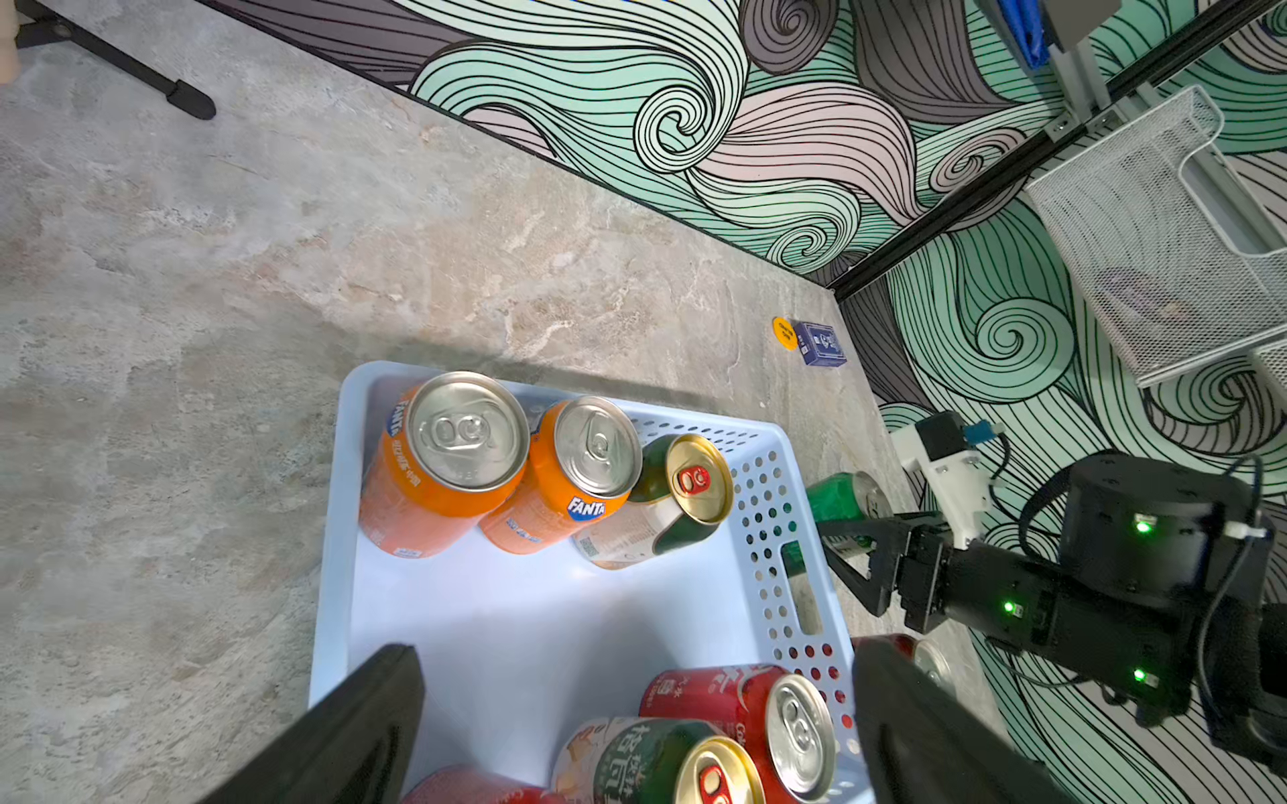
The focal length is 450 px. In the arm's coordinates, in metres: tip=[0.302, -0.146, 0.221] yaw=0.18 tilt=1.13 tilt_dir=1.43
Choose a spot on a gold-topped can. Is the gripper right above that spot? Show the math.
Gold-topped can: at (676, 506)
Where the gripper would land: (417, 696)
Error right in the image ≈ 0.097 m
Error up in the image ≈ 0.085 m
Image right, in the arm's axes = (cos(yaw), sin(yaw)) = (cos(0.18), sin(0.18)) = (0.984, 0.179)
Image up, in the arm's axes = (-sin(yaw), cos(yaw)) = (-0.179, 0.984)
Move = error right × image right + error up × image up = 0.097 × (0.984, 0.179) + 0.085 × (-0.179, 0.984) = (0.080, 0.101) m
Goal = tip + move = (0.302, -0.146) + (0.080, 0.101) = (0.382, -0.045) m
Length of the move = √(0.080² + 0.101²) = 0.129 m
Lined up (within 0.02 m)? 0.129 ≥ 0.02, so no
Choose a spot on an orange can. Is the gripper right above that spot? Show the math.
Orange can: at (587, 456)
Where the gripper would land: (417, 696)
Error right in the image ≈ 0.036 m
Error up in the image ≈ 0.097 m
Image right, in the arm's axes = (cos(yaw), sin(yaw)) = (cos(0.18), sin(0.18)) = (0.984, 0.179)
Image up, in the arm's axes = (-sin(yaw), cos(yaw)) = (-0.179, 0.984)
Move = error right × image right + error up × image up = 0.036 × (0.984, 0.179) + 0.097 × (-0.179, 0.984) = (0.018, 0.102) m
Goal = tip + move = (0.302, -0.146) + (0.018, 0.102) = (0.320, -0.044) m
Length of the move = √(0.018² + 0.102²) = 0.104 m
Lined up (within 0.02 m)? 0.104 ≥ 0.02, so no
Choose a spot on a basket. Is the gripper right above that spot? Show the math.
Basket: at (543, 638)
Where the gripper would land: (417, 696)
Error right in the image ≈ 0.070 m
Error up in the image ≈ 0.031 m
Image right, in the arm's axes = (cos(yaw), sin(yaw)) = (cos(0.18), sin(0.18)) = (0.984, 0.179)
Image up, in the arm's axes = (-sin(yaw), cos(yaw)) = (-0.179, 0.984)
Move = error right × image right + error up × image up = 0.070 × (0.984, 0.179) + 0.031 × (-0.179, 0.984) = (0.063, 0.043) m
Goal = tip + move = (0.302, -0.146) + (0.063, 0.043) = (0.365, -0.103) m
Length of the move = √(0.063² + 0.043²) = 0.076 m
Lined up (within 0.02 m)? 0.076 ≥ 0.02, so no
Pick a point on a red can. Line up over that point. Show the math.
Red can: at (761, 701)
Where the gripper would land: (417, 696)
Error right in the image ≈ 0.151 m
Error up in the image ≈ -0.004 m
Image right, in the arm's axes = (cos(yaw), sin(yaw)) = (cos(0.18), sin(0.18)) = (0.984, 0.179)
Image up, in the arm's axes = (-sin(yaw), cos(yaw)) = (-0.179, 0.984)
Move = error right × image right + error up × image up = 0.151 × (0.984, 0.179) + (-0.004) × (-0.179, 0.984) = (0.149, 0.023) m
Goal = tip + move = (0.302, -0.146) + (0.149, 0.023) = (0.451, -0.123) m
Length of the move = √(0.149² + 0.023²) = 0.151 m
Already lined up (within 0.02 m)? 0.151 ≥ 0.02, so no
